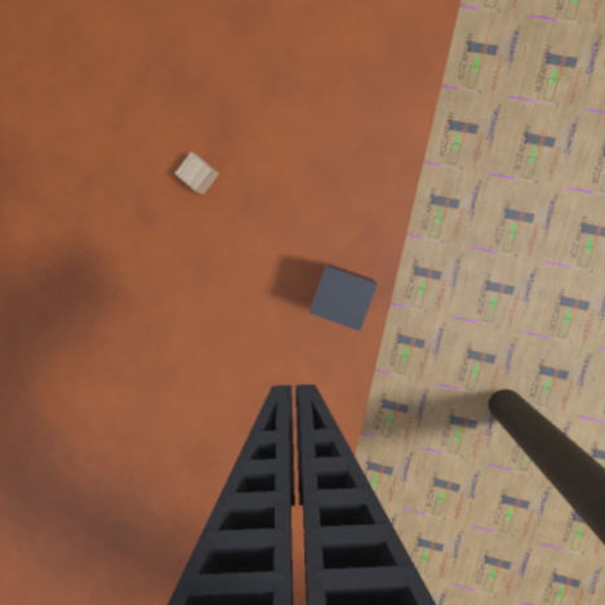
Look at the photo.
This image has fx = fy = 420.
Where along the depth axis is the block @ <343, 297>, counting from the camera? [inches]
Around 13.8 inches.
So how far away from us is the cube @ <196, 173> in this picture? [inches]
Around 15.3 inches.
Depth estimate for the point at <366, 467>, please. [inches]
Around 47.7 inches.
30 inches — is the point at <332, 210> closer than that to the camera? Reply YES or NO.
YES.
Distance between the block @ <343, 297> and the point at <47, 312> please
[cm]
Around 32.8 centimetres.
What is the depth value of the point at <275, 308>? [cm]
Around 42.4 centimetres.
